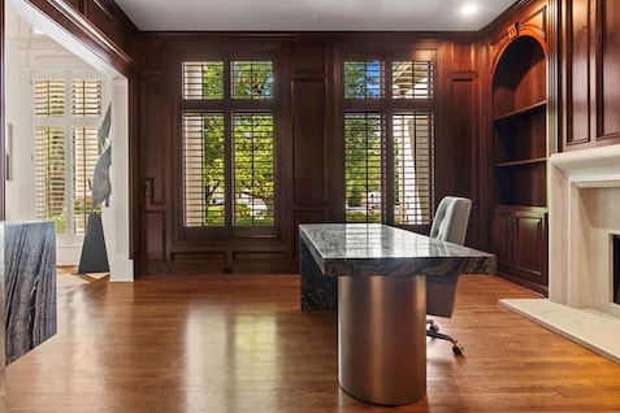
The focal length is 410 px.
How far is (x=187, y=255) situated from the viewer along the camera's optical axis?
189 inches

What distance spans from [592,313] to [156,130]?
4.53 m

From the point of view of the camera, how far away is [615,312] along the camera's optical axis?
320 centimetres

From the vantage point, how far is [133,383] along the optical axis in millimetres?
2093

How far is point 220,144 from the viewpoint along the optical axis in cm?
478

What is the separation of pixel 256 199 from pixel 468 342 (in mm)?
2862

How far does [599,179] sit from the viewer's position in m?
3.06

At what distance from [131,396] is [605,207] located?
3.48 m

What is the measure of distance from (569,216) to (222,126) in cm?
355

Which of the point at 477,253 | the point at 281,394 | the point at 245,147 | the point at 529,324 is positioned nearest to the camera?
the point at 477,253

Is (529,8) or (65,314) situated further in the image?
(529,8)

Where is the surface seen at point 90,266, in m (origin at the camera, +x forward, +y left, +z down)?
(5.08, 2.77, 0.75)

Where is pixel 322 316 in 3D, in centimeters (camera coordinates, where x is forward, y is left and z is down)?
(326, -9, 85)

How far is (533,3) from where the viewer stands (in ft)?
12.9

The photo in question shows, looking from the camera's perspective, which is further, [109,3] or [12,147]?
[12,147]

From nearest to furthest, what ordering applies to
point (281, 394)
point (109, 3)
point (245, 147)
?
point (281, 394) < point (109, 3) < point (245, 147)

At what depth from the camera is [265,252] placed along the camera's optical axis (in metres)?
4.86

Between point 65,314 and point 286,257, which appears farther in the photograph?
point 286,257

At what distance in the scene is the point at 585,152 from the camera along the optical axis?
309 centimetres

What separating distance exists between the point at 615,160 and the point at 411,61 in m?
2.61

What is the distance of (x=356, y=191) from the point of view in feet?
16.0

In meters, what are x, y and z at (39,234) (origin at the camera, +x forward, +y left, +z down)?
(2.02, 1.37, 0.14)

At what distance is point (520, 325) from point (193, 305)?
2.56m
